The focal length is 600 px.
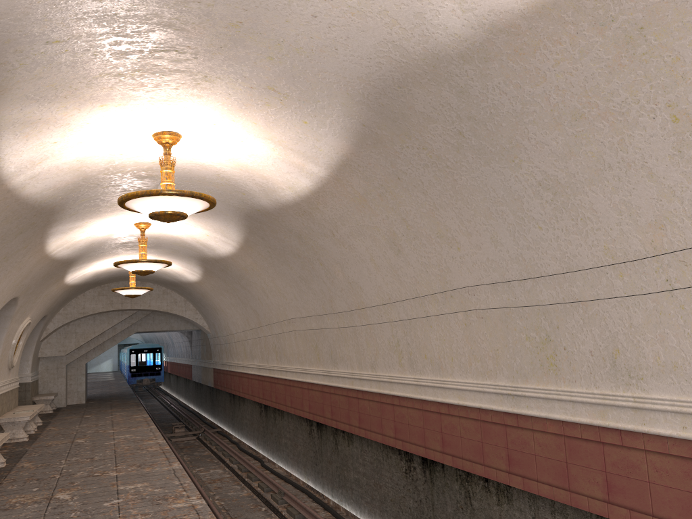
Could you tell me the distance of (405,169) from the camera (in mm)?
5562

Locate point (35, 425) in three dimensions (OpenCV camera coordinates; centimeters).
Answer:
(-730, 390, 1409)

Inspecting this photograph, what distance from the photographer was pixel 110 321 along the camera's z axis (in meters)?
20.2

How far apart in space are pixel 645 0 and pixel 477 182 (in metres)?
2.13

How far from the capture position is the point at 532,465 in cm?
528

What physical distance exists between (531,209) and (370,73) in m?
1.63

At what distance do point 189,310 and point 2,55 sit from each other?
1696 centimetres

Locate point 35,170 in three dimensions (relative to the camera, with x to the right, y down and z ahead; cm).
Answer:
(-324, -93, 626)

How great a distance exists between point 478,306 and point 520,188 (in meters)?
1.56

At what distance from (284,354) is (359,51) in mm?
8973

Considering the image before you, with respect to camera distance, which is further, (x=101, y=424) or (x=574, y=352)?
(x=101, y=424)

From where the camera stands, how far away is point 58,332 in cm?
1955

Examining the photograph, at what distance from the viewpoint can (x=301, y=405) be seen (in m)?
11.5

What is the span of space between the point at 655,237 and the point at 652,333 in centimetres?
68

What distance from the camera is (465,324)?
612 cm

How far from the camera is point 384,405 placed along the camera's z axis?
8.08m

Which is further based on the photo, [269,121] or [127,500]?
[127,500]

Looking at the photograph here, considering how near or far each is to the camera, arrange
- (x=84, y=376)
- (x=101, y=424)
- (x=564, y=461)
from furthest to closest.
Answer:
(x=84, y=376)
(x=101, y=424)
(x=564, y=461)

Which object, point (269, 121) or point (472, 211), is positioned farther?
point (269, 121)

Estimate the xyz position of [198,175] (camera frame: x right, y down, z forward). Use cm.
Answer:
(-195, -111, 791)

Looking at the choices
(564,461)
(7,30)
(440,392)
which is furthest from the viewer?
(440,392)

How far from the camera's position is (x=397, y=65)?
439cm

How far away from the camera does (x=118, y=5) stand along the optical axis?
3870 mm
